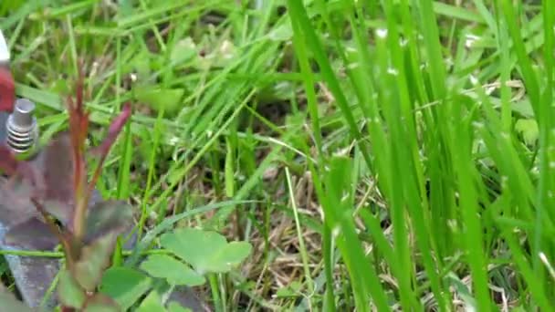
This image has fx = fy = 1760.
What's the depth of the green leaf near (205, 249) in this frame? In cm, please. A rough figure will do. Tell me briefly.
59cm.
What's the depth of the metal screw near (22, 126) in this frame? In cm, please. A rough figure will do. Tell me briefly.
65cm.
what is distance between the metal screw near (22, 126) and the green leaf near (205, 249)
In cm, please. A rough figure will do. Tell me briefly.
approx 10cm
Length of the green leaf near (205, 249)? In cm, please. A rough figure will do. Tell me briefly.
It comes to about 3cm.
